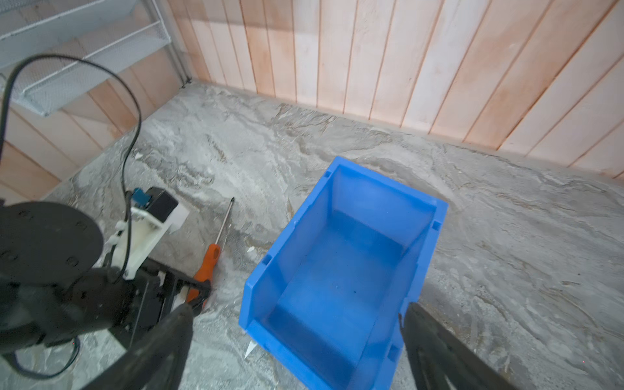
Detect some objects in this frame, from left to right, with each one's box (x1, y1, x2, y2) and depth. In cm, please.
1. white wire shelf: [12, 21, 170, 116], 39.6 cm
2. blue plastic bin: [239, 157, 448, 390], 31.3 cm

